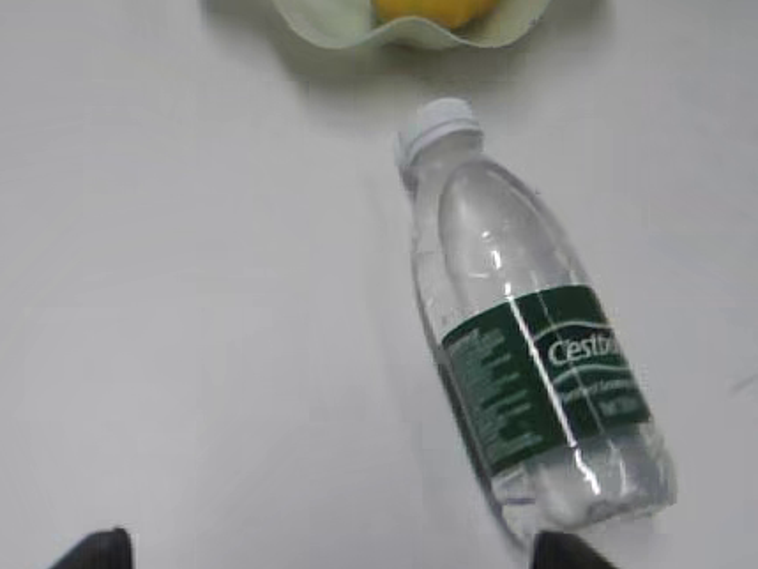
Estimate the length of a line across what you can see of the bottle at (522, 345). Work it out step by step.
True size ≈ 17.1 cm
Edge pixels: (424, 107), (596, 522)
Apparent size = √((596 − 424)² + (522 − 107)²) = 449 px
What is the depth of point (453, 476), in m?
0.331
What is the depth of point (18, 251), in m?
0.357
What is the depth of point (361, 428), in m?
0.336
